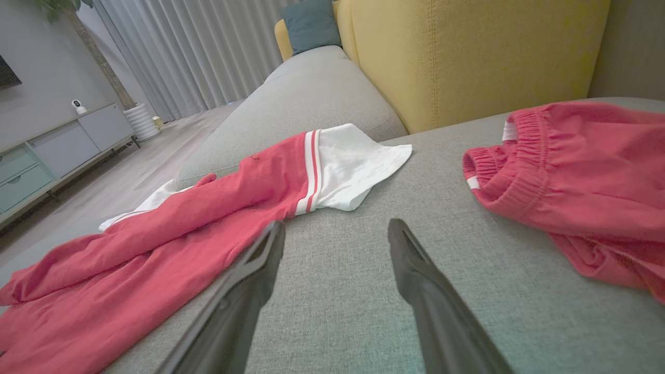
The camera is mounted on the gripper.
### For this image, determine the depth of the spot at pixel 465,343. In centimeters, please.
6.1 cm

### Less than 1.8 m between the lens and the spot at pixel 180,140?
no

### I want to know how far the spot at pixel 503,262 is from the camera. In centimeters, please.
15.6 cm

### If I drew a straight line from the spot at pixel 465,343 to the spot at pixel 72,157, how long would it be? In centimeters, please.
294.5 cm

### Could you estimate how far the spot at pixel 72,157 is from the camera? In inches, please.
79.2 in

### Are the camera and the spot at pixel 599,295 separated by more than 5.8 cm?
yes

